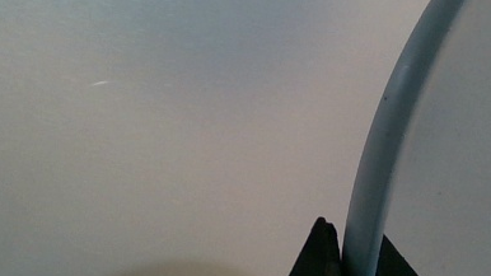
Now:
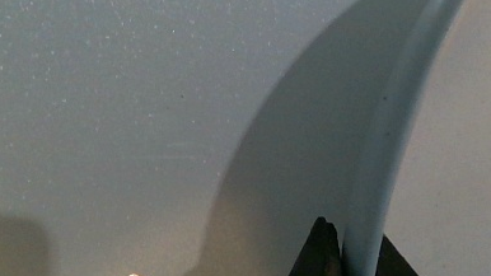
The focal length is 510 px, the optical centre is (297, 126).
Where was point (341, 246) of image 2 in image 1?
on the gripper
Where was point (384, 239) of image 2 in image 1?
on the gripper
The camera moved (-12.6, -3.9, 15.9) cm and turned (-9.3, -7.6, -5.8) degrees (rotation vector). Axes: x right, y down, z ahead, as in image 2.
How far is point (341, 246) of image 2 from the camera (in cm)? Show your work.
Same point in image 1: it moves with the camera, so can't triangulate
Depth by eye ≈ 8.7 cm
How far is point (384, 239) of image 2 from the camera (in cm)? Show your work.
Same point in image 1: it moves with the camera, so can't triangulate
Depth by eye ≈ 8.7 cm
